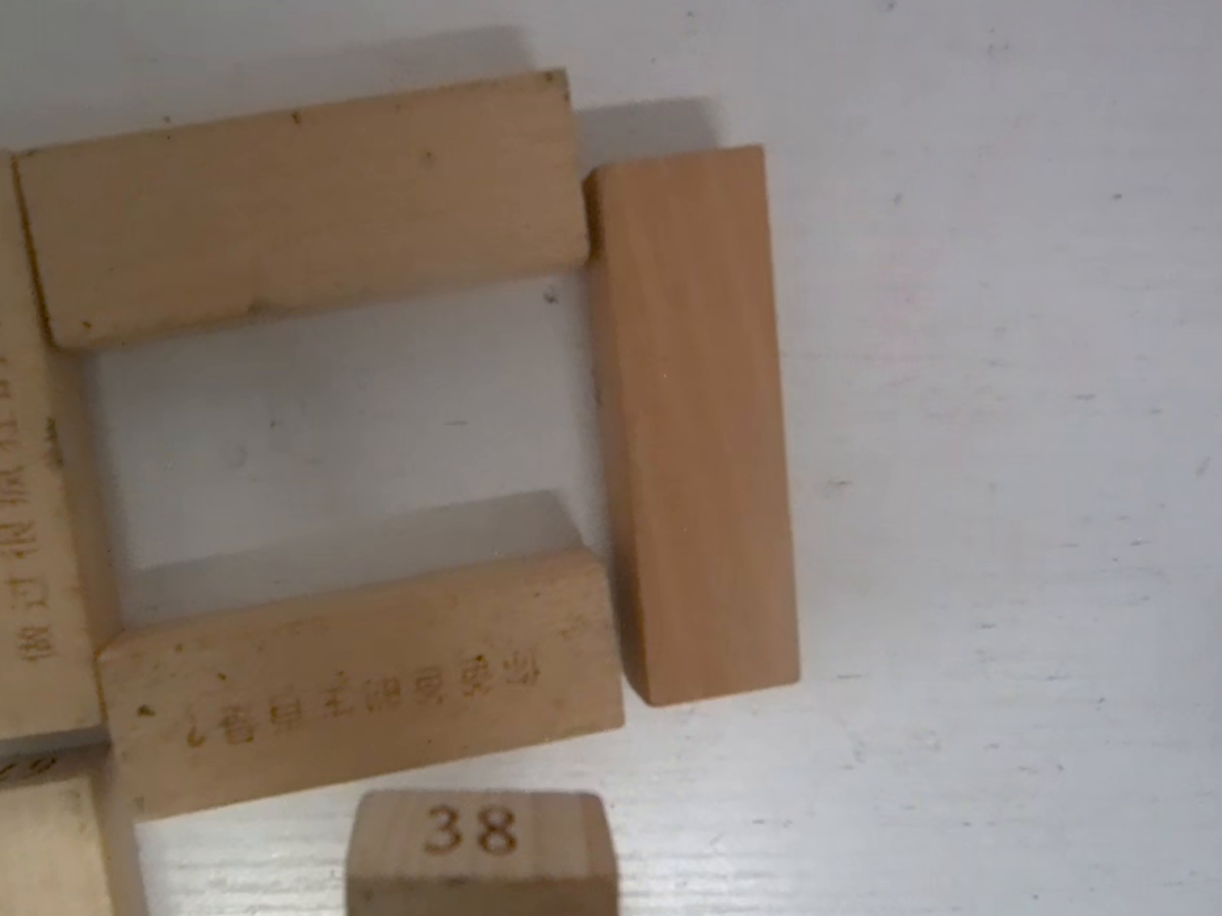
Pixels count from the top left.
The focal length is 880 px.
**Question:** What's the real length of the small light-tan wooden block seen at 373,198, longest dimension (cm)?
**Answer:** 7.4 centimetres

**Question:** How far away does the small light-tan wooden block seen at 373,198 sit from the point where this was shot (cm)?
**Answer:** 12.1 centimetres

